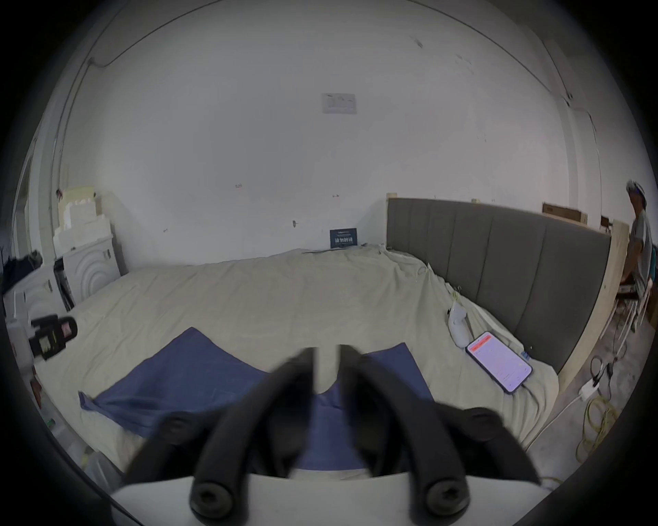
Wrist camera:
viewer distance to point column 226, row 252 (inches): 47.1
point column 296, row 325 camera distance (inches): 19.6
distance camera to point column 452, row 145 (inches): 44.1
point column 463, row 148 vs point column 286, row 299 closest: point column 286, row 299
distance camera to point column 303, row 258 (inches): 40.8
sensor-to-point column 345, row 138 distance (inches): 41.8
